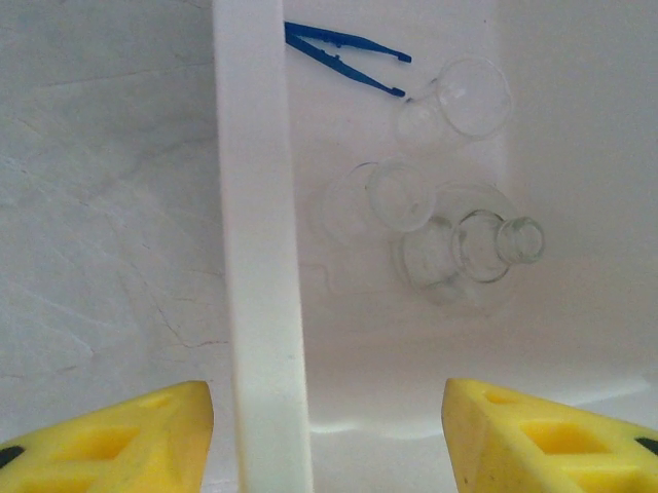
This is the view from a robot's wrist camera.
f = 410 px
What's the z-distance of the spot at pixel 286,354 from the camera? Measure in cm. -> 7.3 centimetres
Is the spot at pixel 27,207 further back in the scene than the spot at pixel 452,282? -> No
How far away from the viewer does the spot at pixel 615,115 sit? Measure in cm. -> 22.1 centimetres
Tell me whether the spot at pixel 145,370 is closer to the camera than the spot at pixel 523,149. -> Yes
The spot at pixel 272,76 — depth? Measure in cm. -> 7.4 centimetres
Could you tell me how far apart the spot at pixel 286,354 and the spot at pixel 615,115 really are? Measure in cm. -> 24.3 centimetres
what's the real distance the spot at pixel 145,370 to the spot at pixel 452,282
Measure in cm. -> 20.2 centimetres
